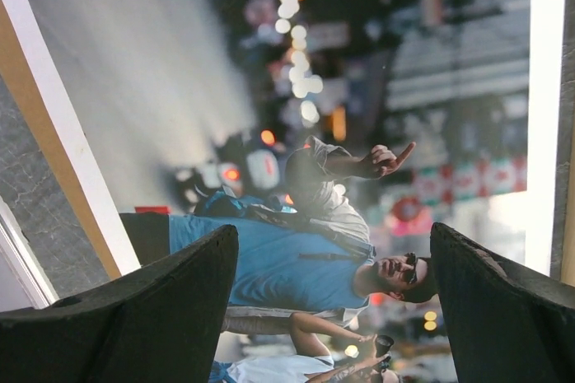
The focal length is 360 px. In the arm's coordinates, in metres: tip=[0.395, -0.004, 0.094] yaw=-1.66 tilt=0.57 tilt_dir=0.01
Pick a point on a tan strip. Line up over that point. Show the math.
Tan strip: pixel (40, 128)
Going straight down, the gripper lands at: (341, 177)
Gap right in the picture: about -0.188 m
Gap up in the picture: about 0.031 m
Picture right, in the arm's axes = (cos(yaw), sin(yaw)) = (cos(-1.66), sin(-1.66)) = (-0.089, -0.996)
Picture up, in the arm's axes = (-sin(yaw), cos(yaw)) = (0.996, -0.089)
Move = gap right * picture right + gap up * picture up = -0.188 * (-0.089, -0.996) + 0.031 * (0.996, -0.089) = (0.048, 0.184) m
Goal = tip + move = (0.395, -0.004) + (0.048, 0.184) = (0.443, 0.180) m
Length of the move = sqrt(0.048^2 + 0.184^2) = 0.190 m
Lined up before moving (within 0.02 m)? 0.190 >= 0.02, so no
